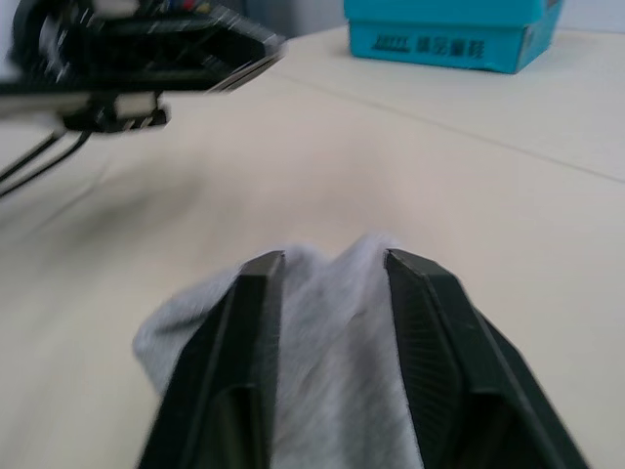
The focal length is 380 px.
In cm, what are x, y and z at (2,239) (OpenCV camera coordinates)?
(-21.3, 0.8, 25.9)

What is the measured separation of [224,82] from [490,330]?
0.125 m

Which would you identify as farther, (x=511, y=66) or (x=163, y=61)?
(x=511, y=66)

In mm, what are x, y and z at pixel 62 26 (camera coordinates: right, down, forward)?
(-97, -77, 146)

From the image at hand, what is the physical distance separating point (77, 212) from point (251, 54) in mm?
210

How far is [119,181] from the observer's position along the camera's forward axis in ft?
1.009

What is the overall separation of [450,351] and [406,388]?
0.069 ft

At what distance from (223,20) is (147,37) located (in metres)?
0.032

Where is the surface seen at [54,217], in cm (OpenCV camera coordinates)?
(-18.8, -0.8, 27.5)

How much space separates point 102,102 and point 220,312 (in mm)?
134

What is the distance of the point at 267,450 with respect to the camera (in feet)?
0.212

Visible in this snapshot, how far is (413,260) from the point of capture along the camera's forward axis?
0.291ft

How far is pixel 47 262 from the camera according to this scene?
23.2 cm

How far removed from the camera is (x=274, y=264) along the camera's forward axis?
0.086 m

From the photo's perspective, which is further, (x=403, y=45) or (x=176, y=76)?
(x=403, y=45)

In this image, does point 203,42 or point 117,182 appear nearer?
point 203,42

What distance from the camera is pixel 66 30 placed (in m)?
0.146

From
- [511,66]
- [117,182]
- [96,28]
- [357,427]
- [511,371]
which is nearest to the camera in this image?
[511,371]

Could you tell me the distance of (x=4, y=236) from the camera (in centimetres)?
26.1

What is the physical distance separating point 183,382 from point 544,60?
0.528 metres

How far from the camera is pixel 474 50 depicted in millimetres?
442

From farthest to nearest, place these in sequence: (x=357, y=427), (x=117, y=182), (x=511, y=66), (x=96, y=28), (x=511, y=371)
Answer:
1. (x=511, y=66)
2. (x=117, y=182)
3. (x=96, y=28)
4. (x=357, y=427)
5. (x=511, y=371)

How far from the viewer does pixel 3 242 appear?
25.6 centimetres
